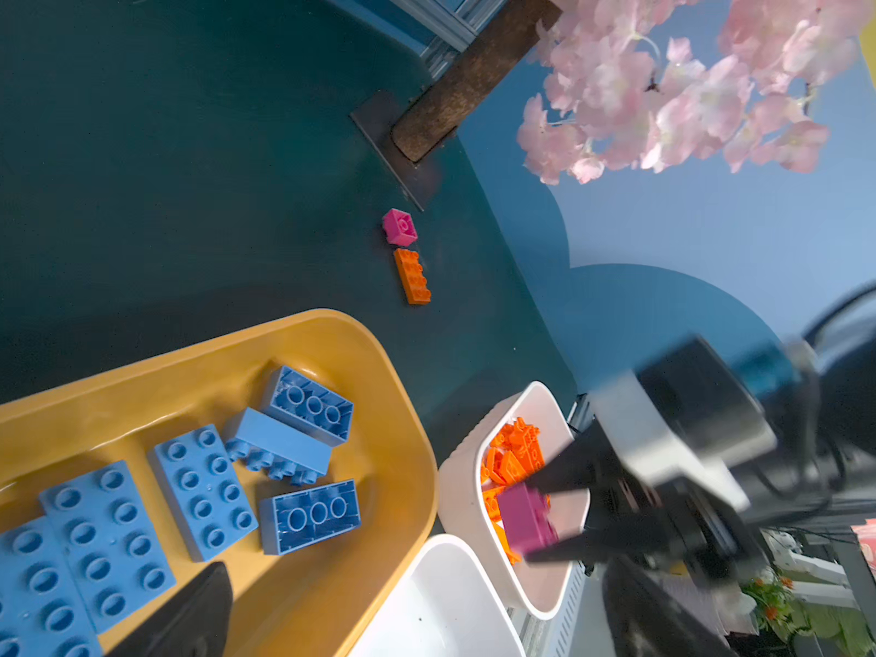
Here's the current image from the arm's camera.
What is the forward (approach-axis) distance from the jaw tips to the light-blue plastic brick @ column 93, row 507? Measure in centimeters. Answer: 6.3 centimeters
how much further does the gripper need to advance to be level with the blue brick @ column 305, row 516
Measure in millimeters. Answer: 114 millimeters
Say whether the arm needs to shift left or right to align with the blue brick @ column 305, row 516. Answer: Left
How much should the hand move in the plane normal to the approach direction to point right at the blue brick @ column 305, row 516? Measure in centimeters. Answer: Left: 7.0 centimeters, then down: 10.5 centimeters
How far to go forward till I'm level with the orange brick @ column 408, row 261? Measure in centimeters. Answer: 37.5 centimeters
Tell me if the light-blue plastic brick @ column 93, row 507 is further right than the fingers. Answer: No
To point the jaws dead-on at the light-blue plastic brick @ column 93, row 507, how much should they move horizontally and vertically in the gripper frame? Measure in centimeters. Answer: Left: 14.5 centimeters, then down: 4.3 centimeters
